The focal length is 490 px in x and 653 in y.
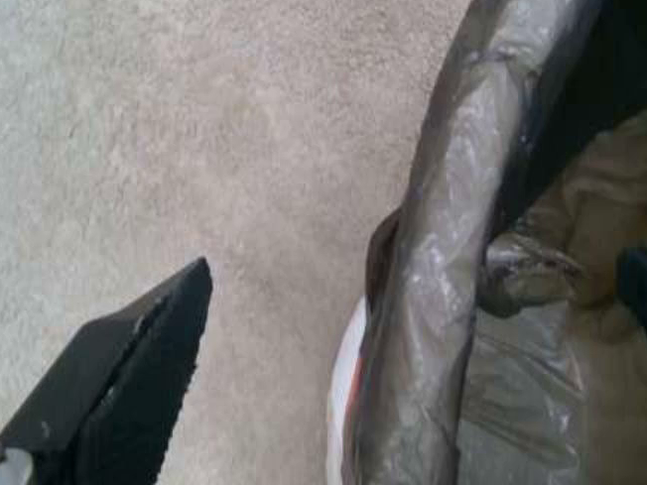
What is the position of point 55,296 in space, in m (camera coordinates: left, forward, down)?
(0.161, 0.312, 0.024)

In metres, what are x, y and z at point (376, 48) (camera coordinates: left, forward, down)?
(-0.041, 0.363, -0.110)

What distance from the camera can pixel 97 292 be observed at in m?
0.315

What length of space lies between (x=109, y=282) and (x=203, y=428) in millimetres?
91

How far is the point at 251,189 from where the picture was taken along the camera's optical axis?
337 mm

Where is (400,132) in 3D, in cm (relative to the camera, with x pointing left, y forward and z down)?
(-5.9, 35.7, -6.1)

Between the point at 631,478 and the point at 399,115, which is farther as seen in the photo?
the point at 399,115

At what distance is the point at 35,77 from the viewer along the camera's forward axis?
32.8 centimetres

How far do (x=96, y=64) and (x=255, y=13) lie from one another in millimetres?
108

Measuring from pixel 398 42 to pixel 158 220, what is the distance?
0.198 m

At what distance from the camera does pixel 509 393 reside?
0.295 m

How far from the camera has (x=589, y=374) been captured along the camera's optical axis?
0.297 metres

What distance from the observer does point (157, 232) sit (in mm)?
325

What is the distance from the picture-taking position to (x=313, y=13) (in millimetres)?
360

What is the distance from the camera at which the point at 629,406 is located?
0.947 feet

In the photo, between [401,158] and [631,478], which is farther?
[401,158]

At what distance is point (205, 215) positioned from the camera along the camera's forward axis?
331 mm

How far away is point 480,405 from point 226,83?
0.234 metres

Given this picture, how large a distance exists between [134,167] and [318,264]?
0.128 m

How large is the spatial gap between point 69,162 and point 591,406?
353 millimetres
